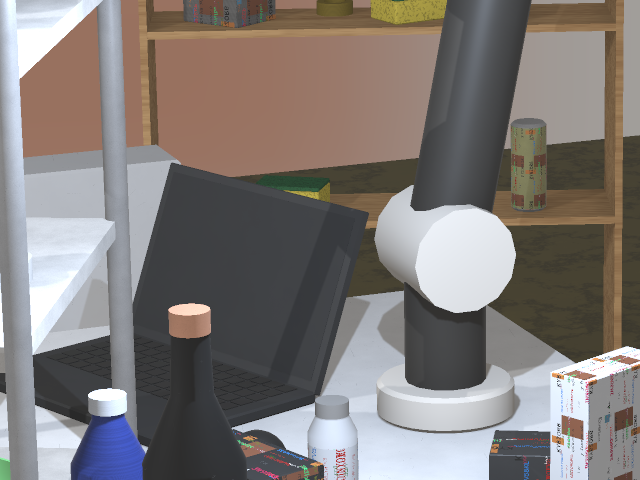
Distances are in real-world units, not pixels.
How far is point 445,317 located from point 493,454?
0.614 feet

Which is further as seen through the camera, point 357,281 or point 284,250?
point 357,281

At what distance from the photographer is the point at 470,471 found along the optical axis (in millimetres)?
2599

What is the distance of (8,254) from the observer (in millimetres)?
2148

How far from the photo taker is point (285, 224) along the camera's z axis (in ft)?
9.417

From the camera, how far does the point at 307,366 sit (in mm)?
2809

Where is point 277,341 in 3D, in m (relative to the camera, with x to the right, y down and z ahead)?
(-0.042, 0.101, 2.846)

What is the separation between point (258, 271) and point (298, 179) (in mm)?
1459

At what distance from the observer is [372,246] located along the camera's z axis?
6391 mm

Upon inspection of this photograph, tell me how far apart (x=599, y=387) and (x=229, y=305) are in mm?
686

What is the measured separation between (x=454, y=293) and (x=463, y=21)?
0.254 metres

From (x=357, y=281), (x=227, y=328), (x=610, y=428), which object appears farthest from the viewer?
(x=357, y=281)

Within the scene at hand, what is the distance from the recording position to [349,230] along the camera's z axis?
2804mm

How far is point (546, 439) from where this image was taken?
102.23 inches

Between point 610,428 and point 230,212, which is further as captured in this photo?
point 230,212

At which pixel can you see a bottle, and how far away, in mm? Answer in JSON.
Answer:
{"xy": [334, 438], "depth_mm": 2492}

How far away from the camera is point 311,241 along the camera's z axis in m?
2.839

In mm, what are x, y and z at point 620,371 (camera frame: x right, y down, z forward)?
(243, 106, 2316)
